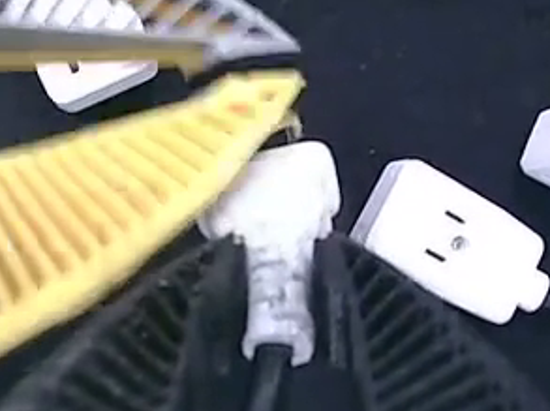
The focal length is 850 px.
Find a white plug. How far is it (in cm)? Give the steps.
Position in the image: (423, 222)
Opposite edges: (373, 189), (542, 301)
Apparent span = sqrt((542 - 373)^2 + (301 - 189)^2) = 203 px
Actual span ≈ 5.7 cm
Distance from the camera = focal length * actual span / apparent span = 850 * 5.7 / 203 = 23.9 cm
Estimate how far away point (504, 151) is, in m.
0.258
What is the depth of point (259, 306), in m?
0.120
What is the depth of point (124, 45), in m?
0.116
